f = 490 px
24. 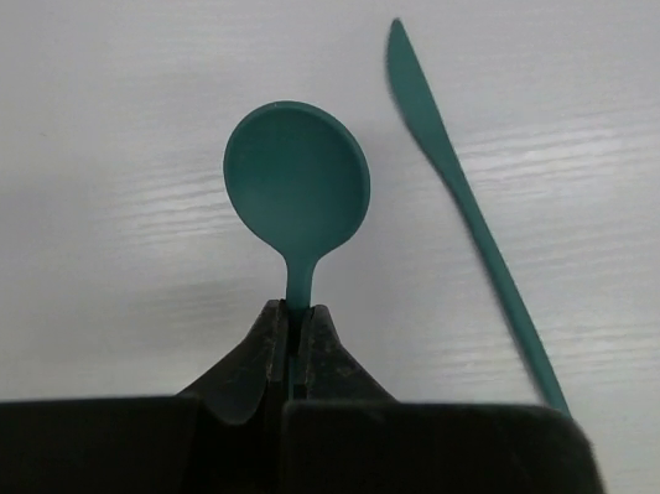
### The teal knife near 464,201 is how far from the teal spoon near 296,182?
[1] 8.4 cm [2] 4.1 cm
1

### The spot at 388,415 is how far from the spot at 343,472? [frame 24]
0.5 cm.

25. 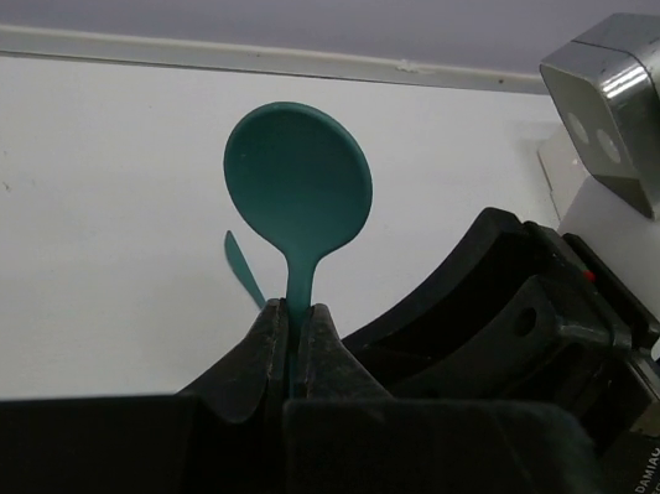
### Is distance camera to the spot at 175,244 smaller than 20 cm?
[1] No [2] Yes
1

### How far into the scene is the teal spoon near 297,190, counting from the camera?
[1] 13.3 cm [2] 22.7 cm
1

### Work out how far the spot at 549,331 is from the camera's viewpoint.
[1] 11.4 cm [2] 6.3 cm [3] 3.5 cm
1

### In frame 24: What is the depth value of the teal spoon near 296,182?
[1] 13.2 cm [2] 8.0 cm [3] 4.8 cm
1

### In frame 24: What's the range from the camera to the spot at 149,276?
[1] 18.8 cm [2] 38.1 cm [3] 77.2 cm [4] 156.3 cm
1

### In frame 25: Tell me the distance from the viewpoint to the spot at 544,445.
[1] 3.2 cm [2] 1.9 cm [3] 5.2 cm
1

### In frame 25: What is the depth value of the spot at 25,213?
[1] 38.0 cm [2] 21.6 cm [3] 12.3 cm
1

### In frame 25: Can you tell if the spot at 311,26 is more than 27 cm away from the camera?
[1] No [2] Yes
2

